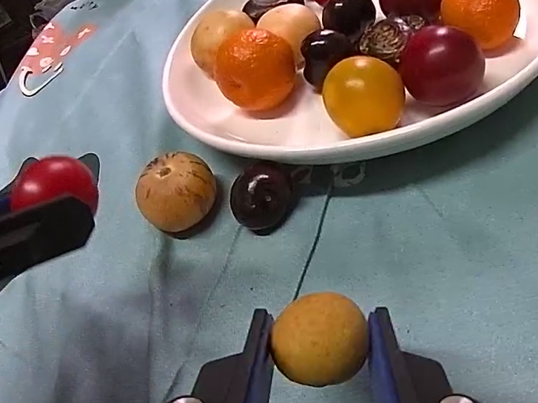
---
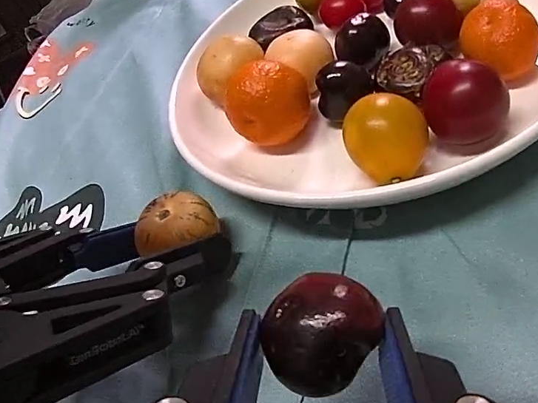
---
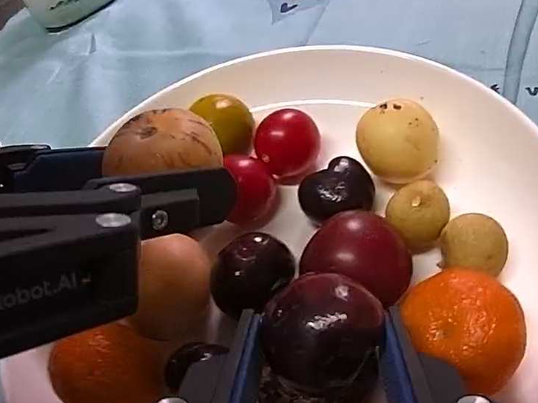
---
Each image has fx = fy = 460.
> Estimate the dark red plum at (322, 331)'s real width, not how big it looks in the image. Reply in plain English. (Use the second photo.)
The true width of the dark red plum at (322, 331) is 2.8 cm.
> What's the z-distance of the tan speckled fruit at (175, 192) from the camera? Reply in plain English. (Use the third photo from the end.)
The z-distance from the camera to the tan speckled fruit at (175, 192) is 21.2 cm.
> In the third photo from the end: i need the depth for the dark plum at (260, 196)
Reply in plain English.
The distance between the lens and the dark plum at (260, 196) is 20.6 cm.
